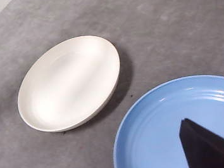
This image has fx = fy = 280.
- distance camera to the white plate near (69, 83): 51 cm.
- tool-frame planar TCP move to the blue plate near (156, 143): 10 cm right, 16 cm down.
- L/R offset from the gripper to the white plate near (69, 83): 1 cm left.
